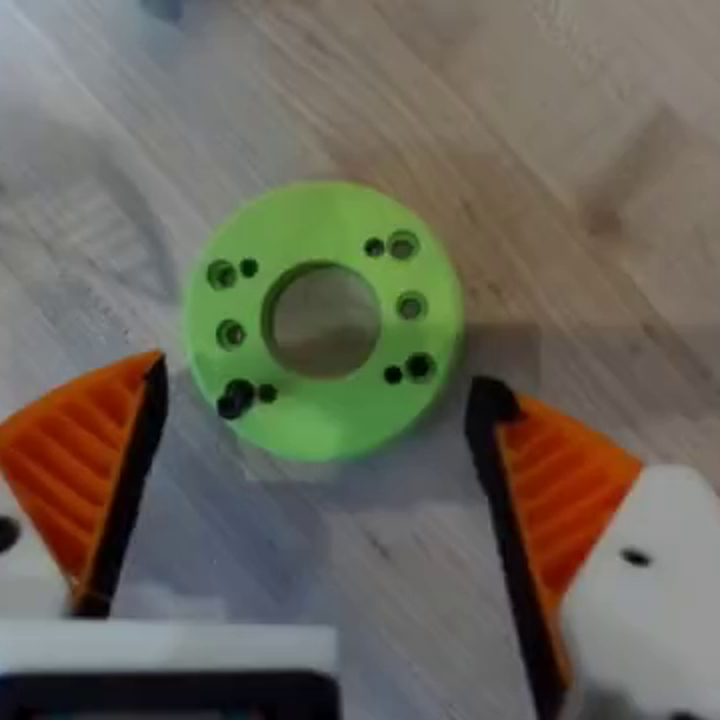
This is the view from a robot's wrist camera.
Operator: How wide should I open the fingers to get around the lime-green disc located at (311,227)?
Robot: Approx. 8.3 centimetres
